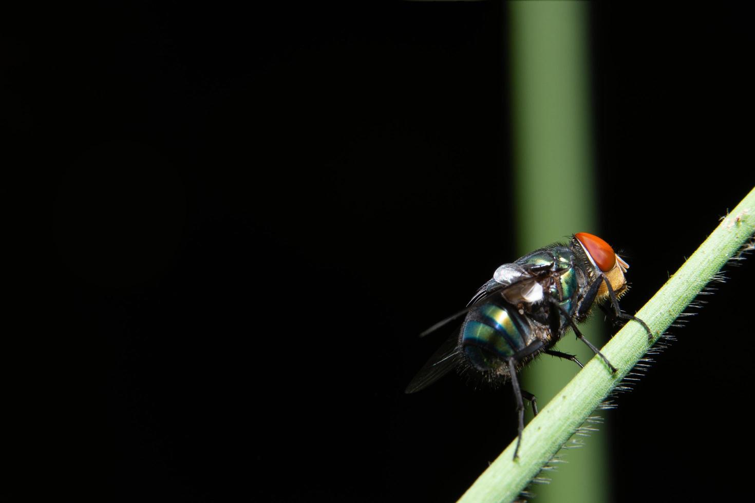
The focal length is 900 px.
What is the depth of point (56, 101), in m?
0.052
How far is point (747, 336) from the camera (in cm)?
5.0
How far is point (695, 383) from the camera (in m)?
0.051
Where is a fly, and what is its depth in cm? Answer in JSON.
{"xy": [531, 313], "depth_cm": 3.7}
